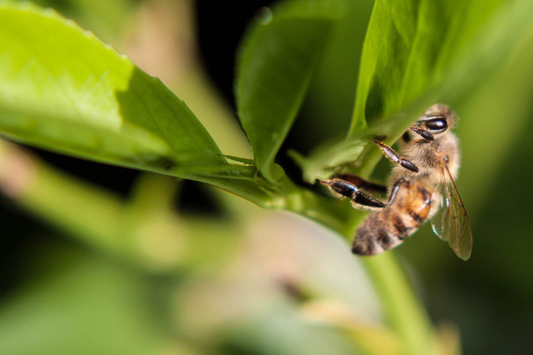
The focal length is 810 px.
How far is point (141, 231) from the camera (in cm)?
8.0
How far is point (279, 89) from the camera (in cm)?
4.1
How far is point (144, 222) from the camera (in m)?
0.079
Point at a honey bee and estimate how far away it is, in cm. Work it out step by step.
Position in the image: (413, 190)
Opposite edges: (369, 255), (456, 118)
Apparent span = √((456 − 369)² + (255 − 118)²) = 162 px
Actual span ≈ 1.3 cm
Distance from the camera = focal length × actual span ÷ apparent span = 810 × 1.3 ÷ 162 = 6.5 cm
